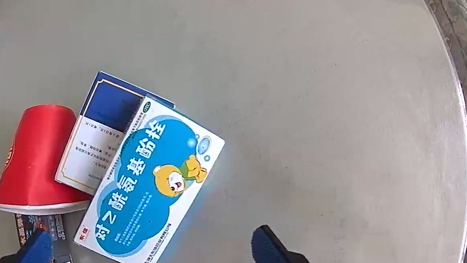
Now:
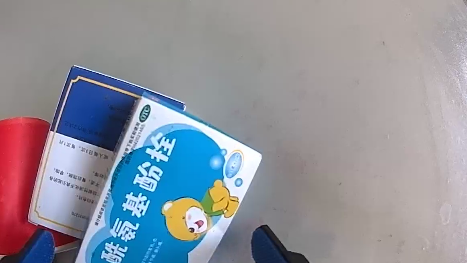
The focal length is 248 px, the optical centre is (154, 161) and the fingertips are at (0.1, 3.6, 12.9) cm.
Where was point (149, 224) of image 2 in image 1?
[144, 181]
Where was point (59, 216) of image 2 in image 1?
[79, 176]
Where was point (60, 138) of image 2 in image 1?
[86, 121]
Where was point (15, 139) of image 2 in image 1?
[48, 120]
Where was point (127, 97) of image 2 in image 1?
[135, 96]
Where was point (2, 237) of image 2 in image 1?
[32, 192]
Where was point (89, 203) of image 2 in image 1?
[102, 168]
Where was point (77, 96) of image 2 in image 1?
[101, 92]
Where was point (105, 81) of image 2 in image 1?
[121, 84]
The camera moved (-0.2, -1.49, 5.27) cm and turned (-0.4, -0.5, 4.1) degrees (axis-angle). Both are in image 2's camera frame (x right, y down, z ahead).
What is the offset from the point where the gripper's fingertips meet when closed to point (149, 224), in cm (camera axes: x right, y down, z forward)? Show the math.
In image 1: (144, 181)
Lens distortion: small
Without the rotation = (144, 181) rotated by (0.4, 0.5, -4.1) degrees = (148, 180)
Parallax in y = 180 - 224 = -44 px
Pixels from centre = 180 - 161 = 19 px
Depth = (focal length * move down - pixels from centre * move ahead) / parallax = (248 * (-1.49) - 19 * 5.27) / (-44) = (-369.52 - 100.13) / (-44) = -469.65 / (-44) = 10.7 cm
Right of the camera = (x - centre x) * depth / focal length = (149 - 154) * 10.7 / 248 = -0.2 cm
Down from the camera = (y - centre y) * depth / focal length = (224 - 161) * 10.7 / 248 = 2.7 cm
Offset = (right, down, depth) - fingertips = (-0.2, 2.7, 10.7) - (0.1, 3.6, 12.9) = (-0.3, -0.9, -2.2) cm
Between the fingers? maybe
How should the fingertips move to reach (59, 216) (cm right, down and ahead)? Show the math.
In image 1: (79, 176)
Lens distortion: small
Without the rotation = (79, 176) rotated by (0.4, 0.5, -4.1) degrees = (83, 179)
Parallax in y = 179 - 216 = -37 px
Pixels from centre = 179 - 161 = 18 px
Depth = (focal length * move down - pixels from centre * move ahead) / parallax = (248 * (-1.49) - 18 * 5.27) / (-37) = (-369.52 - 94.86) / (-37) = -464.38 / (-37) = 12.6 cm
Right of the camera ≈ -5.2 cm
Down from the camera ≈ 3.0 cm
Offset = (right, down, depth) - fingertips = (-5.2, 3.0, 12.6) - (0.1, 3.6, 12.9) = (-5.3, -0.6, -0.3) cm
Between the fingers? no
